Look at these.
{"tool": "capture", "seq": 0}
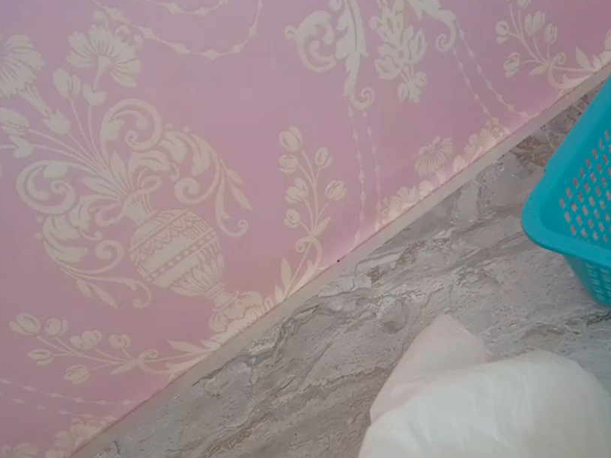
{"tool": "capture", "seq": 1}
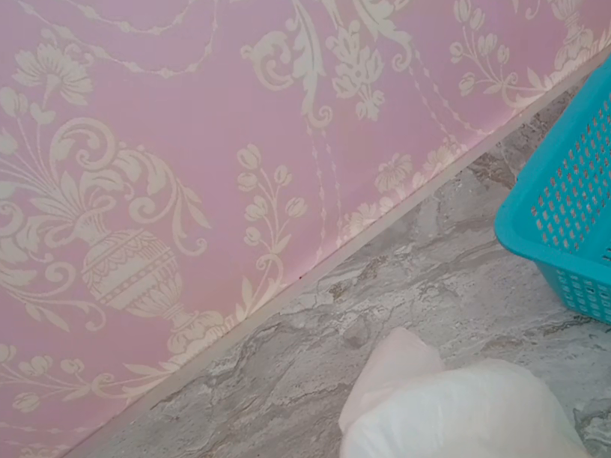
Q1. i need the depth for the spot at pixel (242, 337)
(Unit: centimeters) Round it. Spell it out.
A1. fifty-seven centimetres

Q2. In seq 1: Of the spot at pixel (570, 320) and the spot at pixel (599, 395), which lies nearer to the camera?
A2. the spot at pixel (599, 395)

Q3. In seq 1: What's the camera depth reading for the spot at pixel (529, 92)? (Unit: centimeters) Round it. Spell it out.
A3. sixty-three centimetres

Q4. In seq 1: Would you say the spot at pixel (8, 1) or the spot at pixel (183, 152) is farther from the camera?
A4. the spot at pixel (183, 152)

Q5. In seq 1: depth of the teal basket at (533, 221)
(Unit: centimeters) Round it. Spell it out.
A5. thirty-nine centimetres

